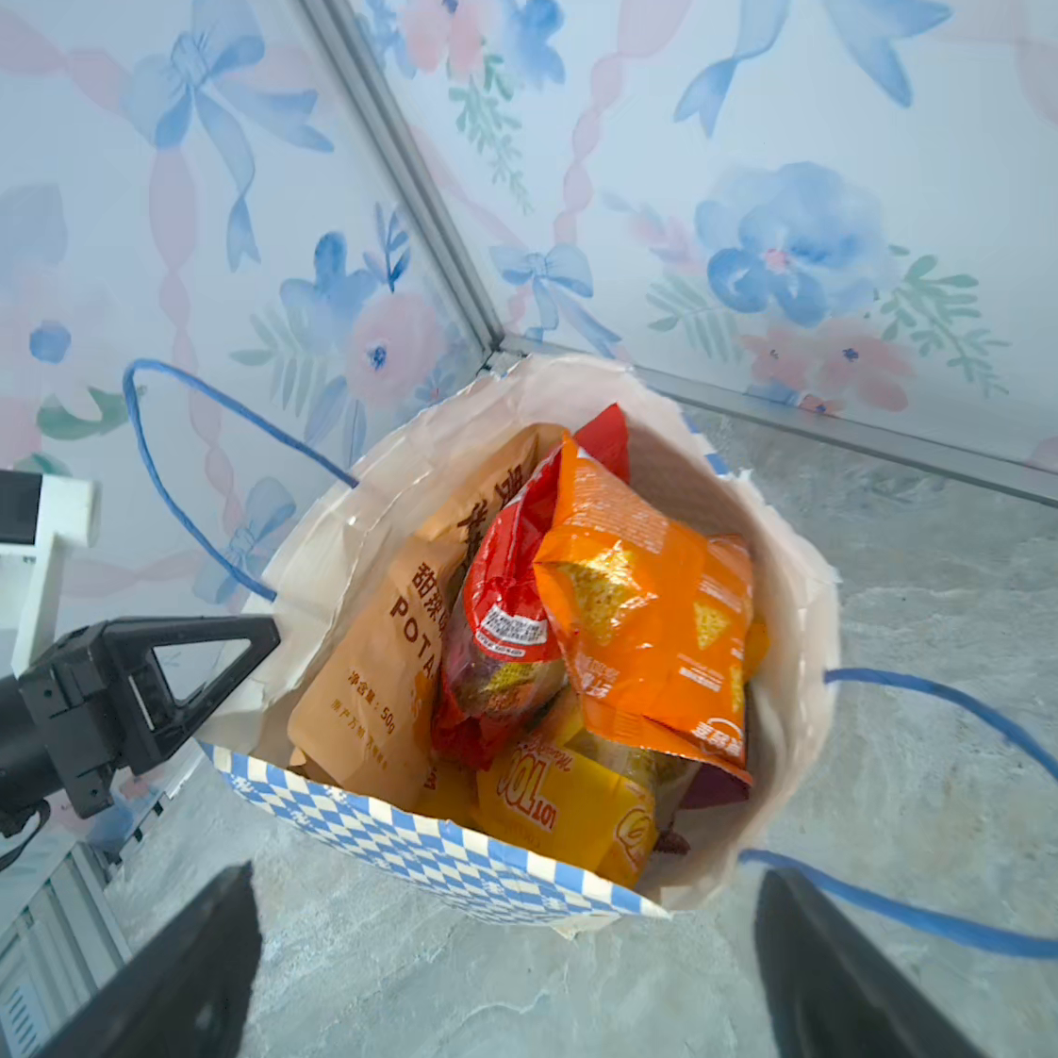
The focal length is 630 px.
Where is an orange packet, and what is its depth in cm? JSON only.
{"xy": [652, 612], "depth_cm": 28.7}
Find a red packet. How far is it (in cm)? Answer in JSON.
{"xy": [498, 612], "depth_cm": 33.1}
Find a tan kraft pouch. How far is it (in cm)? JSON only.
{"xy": [375, 661], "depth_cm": 31.8}
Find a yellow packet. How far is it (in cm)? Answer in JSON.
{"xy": [571, 807], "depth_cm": 32.0}
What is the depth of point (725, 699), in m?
0.293
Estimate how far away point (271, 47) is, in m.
0.566
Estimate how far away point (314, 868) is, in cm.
55.4
